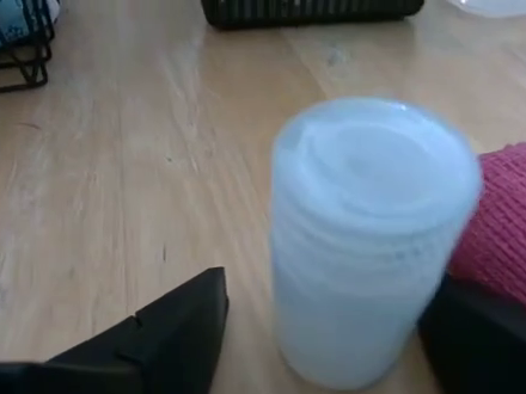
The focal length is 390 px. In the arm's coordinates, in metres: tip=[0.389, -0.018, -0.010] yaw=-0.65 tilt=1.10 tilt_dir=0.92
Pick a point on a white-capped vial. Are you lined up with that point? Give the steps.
White-capped vial: at (367, 239)
Where the gripper would land if it went straight down: (318, 283)
Offset right in the picture ≈ 0.004 m
Offset up in the picture ≈ -0.020 m (measured in the arm's xy plane; from this camera angle, the point appears above the landing spot)
Picture right, in the arm's axes = (cos(yaw), sin(yaw)) = (cos(-0.65), sin(-0.65)) = (0.796, -0.605)
Picture up, in the arm's axes = (-sin(yaw), cos(yaw)) = (0.605, 0.796)
Move = offset right × picture right + offset up × picture up = 0.004 × (0.796, -0.605) + (-0.020) × (0.605, 0.796) = (-0.009, -0.018) m
Target = tip + move = (0.389, -0.018) + (-0.009, -0.018) = (0.380, -0.036) m
Length of the move = √((-0.009)² + (-0.018)²) = 0.02012 m
Lined up (within 0.02 m)? 0.02012 ≥ 0.02, so no
